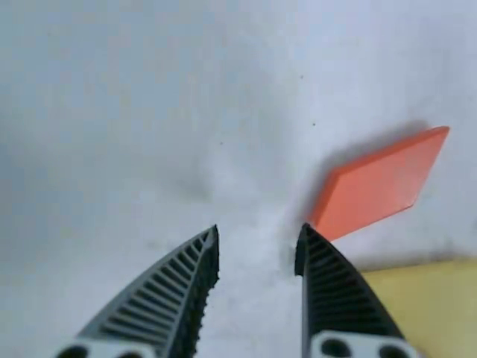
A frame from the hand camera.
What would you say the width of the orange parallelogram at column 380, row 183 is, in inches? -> 1.0 in
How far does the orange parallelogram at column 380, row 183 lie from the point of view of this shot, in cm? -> 13.4 cm
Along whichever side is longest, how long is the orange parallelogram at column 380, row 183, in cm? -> 5.4 cm
